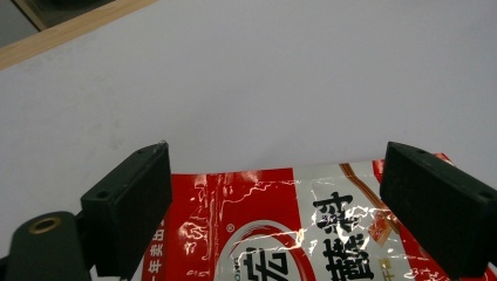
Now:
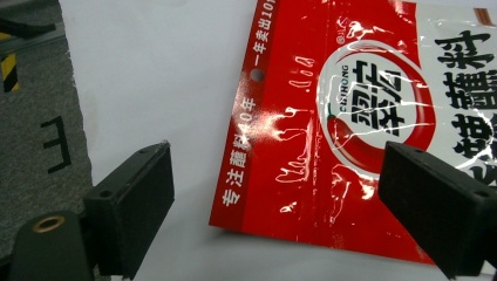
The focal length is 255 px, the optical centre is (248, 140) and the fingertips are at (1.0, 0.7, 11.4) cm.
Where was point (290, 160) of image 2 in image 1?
out of view
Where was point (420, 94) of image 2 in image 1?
[304, 272]
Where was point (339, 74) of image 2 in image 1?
[232, 269]
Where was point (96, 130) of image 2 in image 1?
out of view
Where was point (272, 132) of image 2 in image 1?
out of view
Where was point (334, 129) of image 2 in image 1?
out of view
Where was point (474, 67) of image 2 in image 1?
[346, 231]
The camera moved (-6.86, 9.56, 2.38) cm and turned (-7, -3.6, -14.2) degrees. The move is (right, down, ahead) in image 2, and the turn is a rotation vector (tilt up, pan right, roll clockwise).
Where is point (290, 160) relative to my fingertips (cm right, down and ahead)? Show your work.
Same point in image 1: out of view, so can't triangulate
Depth ~ 12.2 cm
Right of the camera = (x - centre x) * depth / focal length = (290 - 248) * 12.2 / 255 = 2.0 cm
Down from the camera = (y - centre y) * depth / focal length = (160 - 140) * 12.2 / 255 = 1.0 cm
From the fingertips = (right, down, depth) - fingertips = (2.0, 1.0, 12.2) - (1.0, 0.7, 11.4) = (1.0, 0.3, 0.8) cm
If I closed now, would that point be between the fingertips? maybe
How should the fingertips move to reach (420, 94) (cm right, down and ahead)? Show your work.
Same point in image 1: (304, 272)
Lens distortion: small
Corrected for the turn = (304, 272) rotated by (7, 3.6, 14.2) degrees = (288, 247)
Parallax in y = 247 - 94 = 153 px
Pixels from centre = 247 - 140 = 107 px
Depth = (focal length * move down - pixels from centre * move ahead) / parallax = (255 * 9.56 - 107 * 2.38) / 153 = (2437.8 - 254.66) / 153 = 2183.14 / 153 = 14.3 cm
Right of the camera = (x - centre x) * depth / focal length = (420 - 248) * 14.3 / 255 = 9.6 cm
Down from the camera = (y - centre y) * depth / focal length = (94 - 140) * 14.3 / 255 = -2.6 cm
From the fingertips = (right, down, depth) - fingertips = (9.6, -2.6, 14.3) - (1.0, 0.7, 11.4) = (8.6, -3.3, 2.9) cm
If I closed now, would that point be between the fingertips? no
